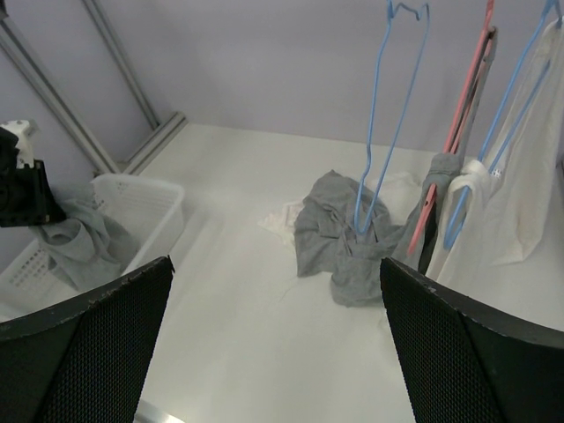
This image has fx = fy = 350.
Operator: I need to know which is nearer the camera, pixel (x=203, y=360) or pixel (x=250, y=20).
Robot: Pixel (x=203, y=360), I think.
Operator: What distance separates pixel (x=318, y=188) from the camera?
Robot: Approximately 78.3 centimetres.
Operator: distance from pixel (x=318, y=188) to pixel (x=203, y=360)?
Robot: About 42.6 centimetres apart.
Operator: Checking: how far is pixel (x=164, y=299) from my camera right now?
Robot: About 14.2 centimetres.
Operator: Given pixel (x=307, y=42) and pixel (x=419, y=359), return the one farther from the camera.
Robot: That would be pixel (x=307, y=42).
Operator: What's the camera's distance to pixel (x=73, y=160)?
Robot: Its depth is about 89.9 centimetres.
